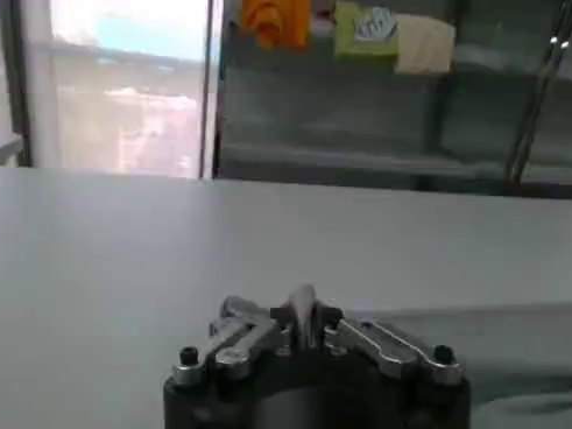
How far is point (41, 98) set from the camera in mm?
1469

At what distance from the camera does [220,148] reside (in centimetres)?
106.1

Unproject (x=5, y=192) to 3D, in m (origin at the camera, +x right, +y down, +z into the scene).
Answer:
(-0.308, -0.024, 0.414)

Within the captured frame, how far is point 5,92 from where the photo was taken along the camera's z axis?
144.7 cm

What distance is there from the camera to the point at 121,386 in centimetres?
20.1

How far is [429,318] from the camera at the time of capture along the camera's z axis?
0.982 ft

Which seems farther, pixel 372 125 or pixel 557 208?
pixel 372 125

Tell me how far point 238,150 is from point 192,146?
1.984 ft

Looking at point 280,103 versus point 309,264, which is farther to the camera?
point 280,103

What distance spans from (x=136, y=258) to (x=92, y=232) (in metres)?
0.07

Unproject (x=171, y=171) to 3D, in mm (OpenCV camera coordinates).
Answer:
(-491, -182, 1646)

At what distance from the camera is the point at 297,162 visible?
3.728 ft

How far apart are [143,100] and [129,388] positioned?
152.2cm

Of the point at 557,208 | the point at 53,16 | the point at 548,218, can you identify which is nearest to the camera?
the point at 548,218

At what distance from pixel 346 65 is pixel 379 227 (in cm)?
114.2

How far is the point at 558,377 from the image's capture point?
255 mm

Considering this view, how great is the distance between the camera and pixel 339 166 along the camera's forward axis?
3.860ft
